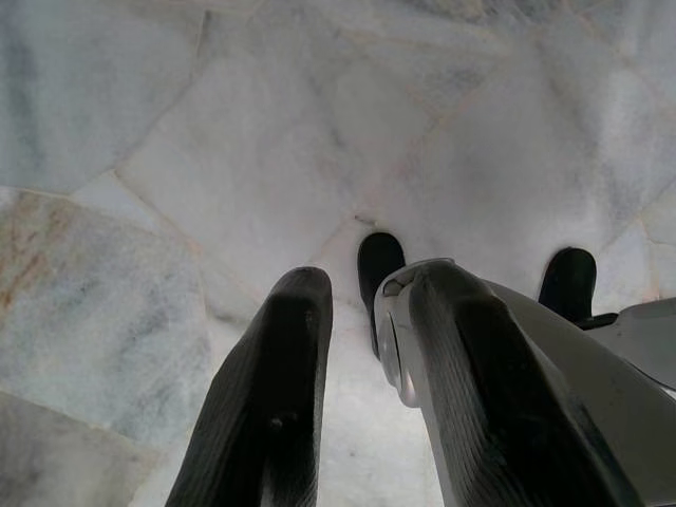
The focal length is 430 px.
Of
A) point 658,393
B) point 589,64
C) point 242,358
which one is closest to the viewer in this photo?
point 242,358

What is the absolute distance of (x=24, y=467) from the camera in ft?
2.272

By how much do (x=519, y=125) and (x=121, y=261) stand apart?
0.643 metres

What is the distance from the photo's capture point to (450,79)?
640mm

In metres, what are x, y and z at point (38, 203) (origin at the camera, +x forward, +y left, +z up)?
(0.670, 0.473, 0.077)

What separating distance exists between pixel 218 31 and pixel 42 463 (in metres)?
0.738

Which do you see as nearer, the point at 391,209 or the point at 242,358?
the point at 242,358

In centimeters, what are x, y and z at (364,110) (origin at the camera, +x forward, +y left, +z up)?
(64.4, -3.7, 21.3)

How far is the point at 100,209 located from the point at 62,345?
0.227 metres

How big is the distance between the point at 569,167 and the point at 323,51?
409 mm

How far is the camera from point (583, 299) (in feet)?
2.074

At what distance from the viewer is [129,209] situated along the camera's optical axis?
2.179 feet

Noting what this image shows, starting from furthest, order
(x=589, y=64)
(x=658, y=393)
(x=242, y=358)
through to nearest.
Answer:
1. (x=589, y=64)
2. (x=658, y=393)
3. (x=242, y=358)

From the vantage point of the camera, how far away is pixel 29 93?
66.5 cm

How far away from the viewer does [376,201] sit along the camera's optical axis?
2.127ft

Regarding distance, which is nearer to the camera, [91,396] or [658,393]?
[658,393]

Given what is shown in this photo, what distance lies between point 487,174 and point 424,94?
153 mm

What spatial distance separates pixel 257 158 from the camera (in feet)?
2.137

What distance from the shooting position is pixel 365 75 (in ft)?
2.108

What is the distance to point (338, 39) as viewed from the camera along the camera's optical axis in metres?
0.643

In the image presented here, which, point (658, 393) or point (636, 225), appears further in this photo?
point (636, 225)

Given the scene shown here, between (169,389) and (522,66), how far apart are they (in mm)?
735

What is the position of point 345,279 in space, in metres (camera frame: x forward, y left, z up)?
(0.655, -0.008, -0.040)
